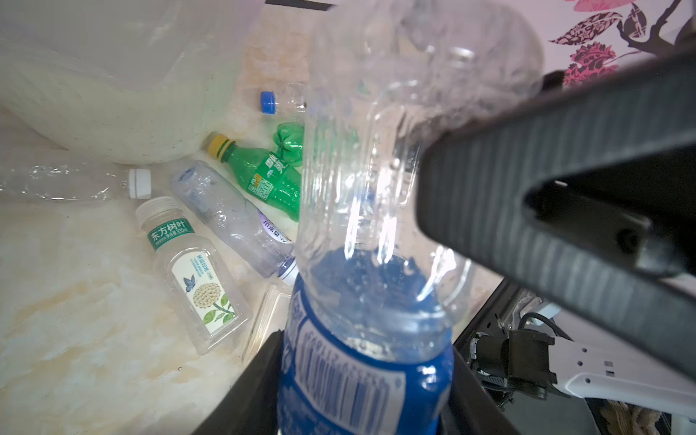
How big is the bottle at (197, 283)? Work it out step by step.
Physical size ≈ 15.9 cm
Opposite edges: (152, 199), (226, 336)
Size in pixels = sqrt((226 - 152)^2 + (336 - 199)^2) = 156 px
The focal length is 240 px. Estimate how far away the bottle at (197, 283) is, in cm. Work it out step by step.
Distance from the camera = focal length * physical size / size in pixels = 240 * 15.9 / 156 = 24.5 cm
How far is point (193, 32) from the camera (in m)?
0.142
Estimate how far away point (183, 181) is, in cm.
28.3
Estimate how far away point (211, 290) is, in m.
0.246
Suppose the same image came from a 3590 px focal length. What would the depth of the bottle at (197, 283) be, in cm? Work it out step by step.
Distance from the camera = focal length * physical size / size in pixels = 3590 * 15.9 / 156 = 365.9 cm
